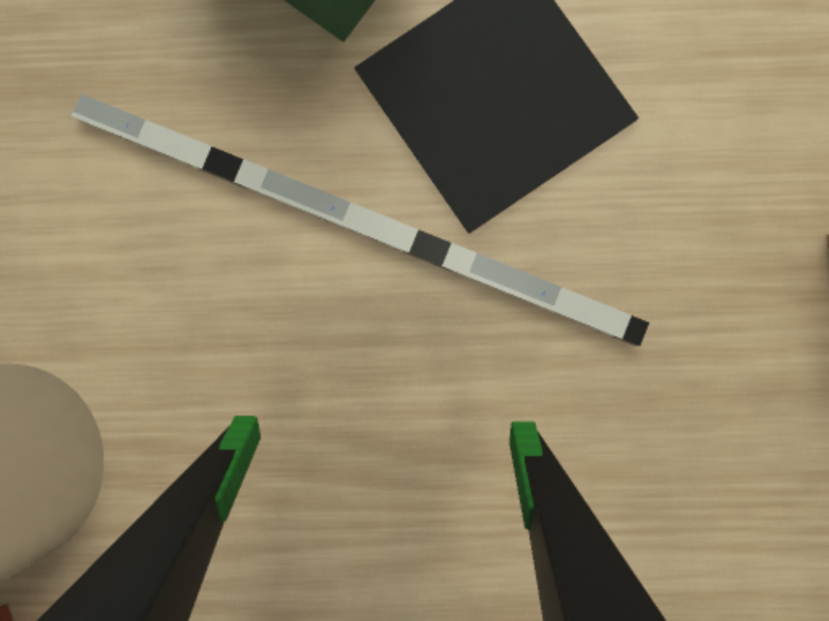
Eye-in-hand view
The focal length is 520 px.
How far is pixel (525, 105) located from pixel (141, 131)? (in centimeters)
~16.3 cm

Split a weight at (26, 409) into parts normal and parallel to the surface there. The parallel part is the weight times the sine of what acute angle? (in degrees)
~90°

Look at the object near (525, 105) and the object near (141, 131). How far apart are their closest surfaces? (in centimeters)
~0.7 cm

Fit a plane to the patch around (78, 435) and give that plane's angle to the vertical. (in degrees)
~0°

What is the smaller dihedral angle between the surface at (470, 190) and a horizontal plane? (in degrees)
~0°

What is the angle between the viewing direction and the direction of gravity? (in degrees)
~3°

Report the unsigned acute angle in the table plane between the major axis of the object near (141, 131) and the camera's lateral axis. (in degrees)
~22°

